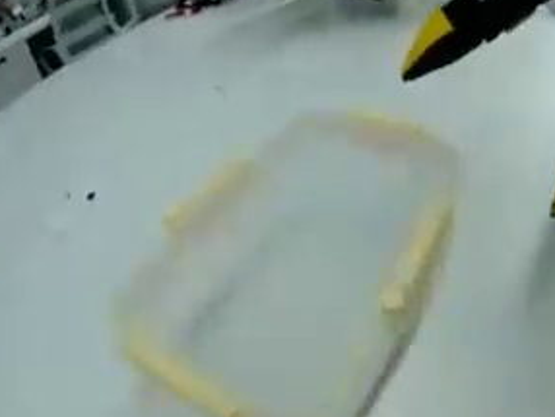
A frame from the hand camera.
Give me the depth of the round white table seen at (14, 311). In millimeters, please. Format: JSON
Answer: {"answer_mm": 275}
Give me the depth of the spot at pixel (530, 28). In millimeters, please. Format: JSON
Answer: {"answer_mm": 534}
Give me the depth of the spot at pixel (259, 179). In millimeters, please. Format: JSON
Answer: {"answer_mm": 329}
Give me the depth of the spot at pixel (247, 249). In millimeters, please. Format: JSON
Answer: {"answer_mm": 274}
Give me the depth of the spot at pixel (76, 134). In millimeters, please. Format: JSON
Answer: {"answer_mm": 492}
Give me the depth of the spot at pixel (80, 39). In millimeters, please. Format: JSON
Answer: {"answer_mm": 2413}
